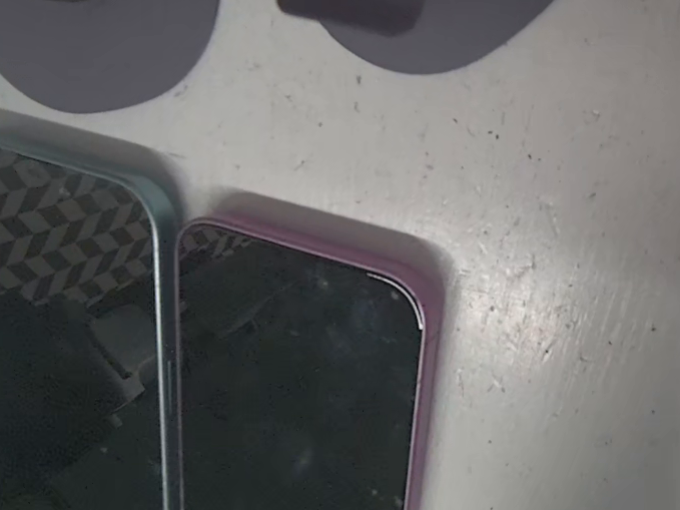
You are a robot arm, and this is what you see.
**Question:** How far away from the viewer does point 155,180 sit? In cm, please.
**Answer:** 20.3 cm

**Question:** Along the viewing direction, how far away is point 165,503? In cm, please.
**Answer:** 23.3 cm

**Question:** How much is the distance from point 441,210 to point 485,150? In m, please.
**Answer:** 0.018 m

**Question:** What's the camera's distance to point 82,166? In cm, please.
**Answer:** 21.0 cm

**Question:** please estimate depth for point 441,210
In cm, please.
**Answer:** 16.4 cm

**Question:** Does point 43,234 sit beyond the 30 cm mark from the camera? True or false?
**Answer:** False

